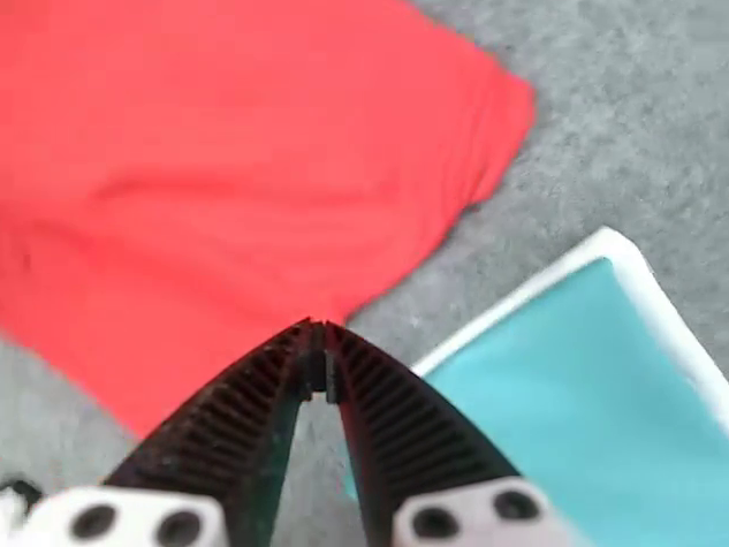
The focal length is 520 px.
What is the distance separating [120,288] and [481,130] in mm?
157

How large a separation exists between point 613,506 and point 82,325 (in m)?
0.252

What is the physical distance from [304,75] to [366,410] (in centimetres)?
13.2

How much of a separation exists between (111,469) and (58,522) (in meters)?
0.208

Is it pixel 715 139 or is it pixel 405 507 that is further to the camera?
pixel 715 139

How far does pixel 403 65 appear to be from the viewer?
0.189m

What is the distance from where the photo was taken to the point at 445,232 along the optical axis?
0.213m

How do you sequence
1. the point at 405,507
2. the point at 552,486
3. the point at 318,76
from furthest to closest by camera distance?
the point at 552,486
the point at 318,76
the point at 405,507

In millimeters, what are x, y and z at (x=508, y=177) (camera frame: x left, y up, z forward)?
(-57, 38, 207)

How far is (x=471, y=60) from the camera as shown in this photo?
189mm

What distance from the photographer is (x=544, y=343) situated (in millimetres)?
216

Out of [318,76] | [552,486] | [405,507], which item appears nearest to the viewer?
[405,507]

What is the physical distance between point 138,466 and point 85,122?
151 millimetres

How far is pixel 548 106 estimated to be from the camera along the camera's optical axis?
0.648 feet

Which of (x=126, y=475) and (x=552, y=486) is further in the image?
(x=552, y=486)

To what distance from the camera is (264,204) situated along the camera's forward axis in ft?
0.671

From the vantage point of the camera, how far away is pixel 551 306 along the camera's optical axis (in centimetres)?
21.1

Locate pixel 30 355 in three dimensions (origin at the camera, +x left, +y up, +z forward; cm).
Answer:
(14.5, -3.6, 22.7)

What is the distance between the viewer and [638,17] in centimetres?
18.7

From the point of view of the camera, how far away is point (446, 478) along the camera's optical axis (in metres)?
0.084

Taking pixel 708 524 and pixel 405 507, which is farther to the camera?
pixel 708 524

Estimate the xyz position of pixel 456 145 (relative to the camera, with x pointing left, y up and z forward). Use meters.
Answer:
(-0.035, 0.049, 0.201)

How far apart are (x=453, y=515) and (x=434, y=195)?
14.9 cm
